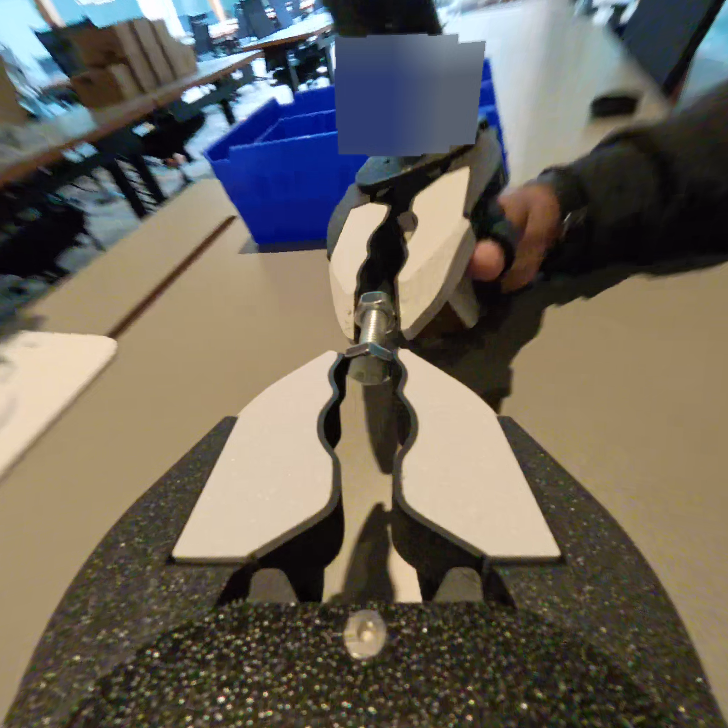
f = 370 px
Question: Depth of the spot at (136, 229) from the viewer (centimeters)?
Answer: Depth: 56.5 centimeters.

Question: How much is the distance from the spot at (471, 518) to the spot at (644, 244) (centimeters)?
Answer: Roughly 30.4 centimeters in a straight line.

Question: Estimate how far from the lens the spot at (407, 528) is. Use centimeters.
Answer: Approximately 6.9 centimeters.

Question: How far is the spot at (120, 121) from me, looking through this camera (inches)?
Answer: The spot at (120, 121) sits about 66.6 inches away.

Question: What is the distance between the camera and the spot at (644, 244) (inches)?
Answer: 10.9 inches.

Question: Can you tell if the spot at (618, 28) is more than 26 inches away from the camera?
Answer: Yep

